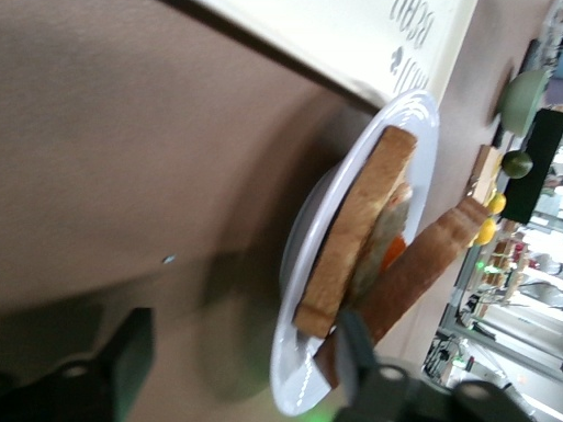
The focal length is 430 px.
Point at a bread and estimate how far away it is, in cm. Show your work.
Location: (382, 173)
Opposite edges: (304, 332), (402, 130)
Span in the image = √((402 - 304)² + (332 - 130)²) = 225 px
Actual span ≈ 11.5 cm
Distance = focal length × actual span / span in the image = 430 × 11.5 / 225 = 22.0 cm
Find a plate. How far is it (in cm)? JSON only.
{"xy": [299, 387], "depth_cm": 25.1}
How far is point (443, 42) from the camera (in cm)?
36.8
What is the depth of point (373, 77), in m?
0.269
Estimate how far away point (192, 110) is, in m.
0.151
